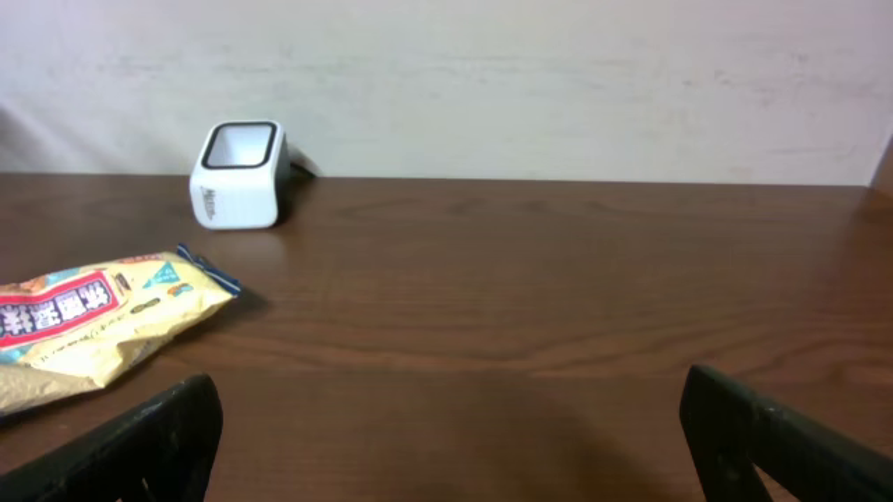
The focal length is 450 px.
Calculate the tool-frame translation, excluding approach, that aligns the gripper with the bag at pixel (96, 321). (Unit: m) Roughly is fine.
left by 0.24 and down by 0.10
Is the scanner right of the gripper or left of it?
left
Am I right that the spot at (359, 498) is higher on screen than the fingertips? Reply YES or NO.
NO
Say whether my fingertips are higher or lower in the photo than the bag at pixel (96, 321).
lower
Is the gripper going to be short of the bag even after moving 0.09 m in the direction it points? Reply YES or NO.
YES
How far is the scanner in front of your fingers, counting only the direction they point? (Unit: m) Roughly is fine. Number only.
0.37
